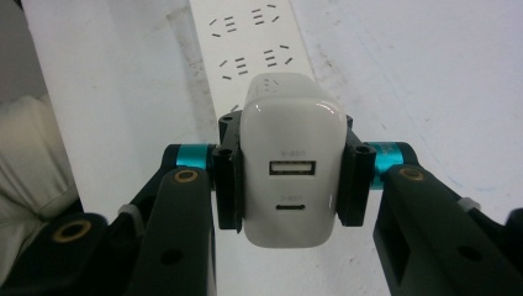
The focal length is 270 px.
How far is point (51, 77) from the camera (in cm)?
27.1
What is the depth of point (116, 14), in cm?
28.1
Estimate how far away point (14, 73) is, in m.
1.087
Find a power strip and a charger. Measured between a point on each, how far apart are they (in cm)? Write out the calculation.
Power strip: at (251, 43), depth ~ 23.0 cm
Charger: at (292, 126), depth ~ 8.4 cm
Gap across the image ~ 8.5 cm
Depth gap = 23.0 - 8.4 = 14.6 cm
Straight-line distance = sqrt(gap across the image**2 + depth gap**2) = sqrt(8.5**2 + 14.6**2) = 16.9 cm
